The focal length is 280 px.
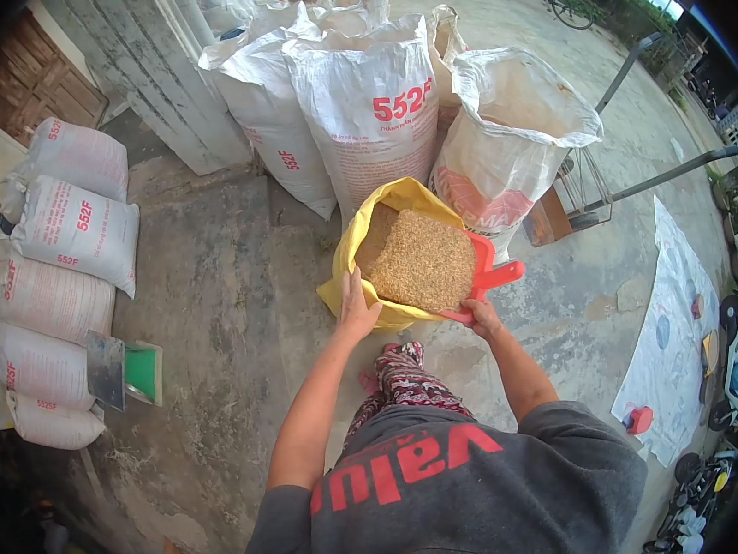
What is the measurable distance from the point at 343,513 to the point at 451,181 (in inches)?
30.93

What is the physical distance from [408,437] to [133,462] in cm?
194.9

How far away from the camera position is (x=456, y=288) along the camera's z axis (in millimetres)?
648

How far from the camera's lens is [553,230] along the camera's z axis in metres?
1.399

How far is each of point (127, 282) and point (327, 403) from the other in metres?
1.519

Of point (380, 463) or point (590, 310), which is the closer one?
point (380, 463)

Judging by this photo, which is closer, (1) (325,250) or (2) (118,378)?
(2) (118,378)

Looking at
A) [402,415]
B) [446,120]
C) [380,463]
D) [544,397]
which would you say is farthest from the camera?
[446,120]

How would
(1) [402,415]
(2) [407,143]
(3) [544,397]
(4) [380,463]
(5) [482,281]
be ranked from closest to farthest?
(4) [380,463], (3) [544,397], (1) [402,415], (5) [482,281], (2) [407,143]

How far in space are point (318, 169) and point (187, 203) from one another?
0.886 meters

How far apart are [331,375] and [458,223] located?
22.84 inches

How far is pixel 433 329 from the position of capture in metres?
1.345

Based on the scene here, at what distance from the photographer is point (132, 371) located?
3.112 ft

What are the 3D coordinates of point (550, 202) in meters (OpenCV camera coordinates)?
(1.037, -0.426, 1.331)

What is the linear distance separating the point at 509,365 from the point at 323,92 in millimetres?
778

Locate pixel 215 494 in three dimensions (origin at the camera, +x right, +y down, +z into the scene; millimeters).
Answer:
(-816, 1172, 1016)

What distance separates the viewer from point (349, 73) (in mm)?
573

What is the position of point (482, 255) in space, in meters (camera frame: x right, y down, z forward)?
(0.293, -0.055, 0.689)

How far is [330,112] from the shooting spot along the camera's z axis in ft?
2.204

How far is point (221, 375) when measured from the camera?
3.879 feet

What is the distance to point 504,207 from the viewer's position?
740 mm

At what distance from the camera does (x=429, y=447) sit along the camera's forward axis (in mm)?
247

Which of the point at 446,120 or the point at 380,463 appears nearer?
the point at 380,463
